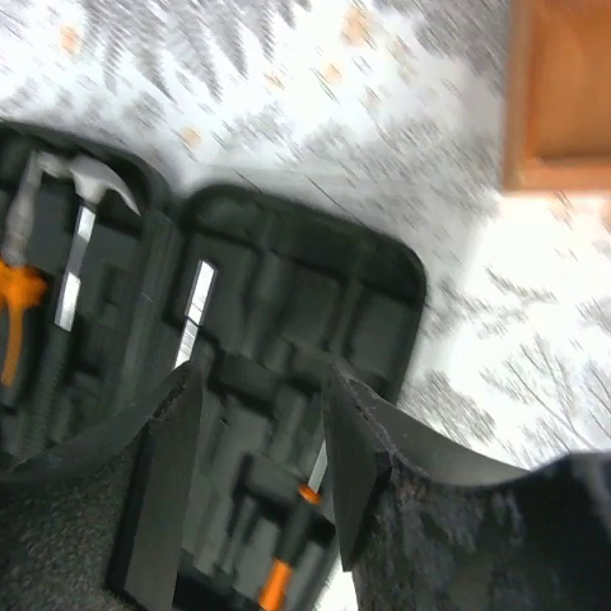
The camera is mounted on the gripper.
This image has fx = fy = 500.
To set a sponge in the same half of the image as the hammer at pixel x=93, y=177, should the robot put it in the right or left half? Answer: Left
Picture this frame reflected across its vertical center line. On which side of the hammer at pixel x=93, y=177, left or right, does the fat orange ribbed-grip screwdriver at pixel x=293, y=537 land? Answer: Left
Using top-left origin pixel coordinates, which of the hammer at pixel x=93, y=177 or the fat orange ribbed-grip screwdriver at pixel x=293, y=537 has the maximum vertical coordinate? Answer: The fat orange ribbed-grip screwdriver
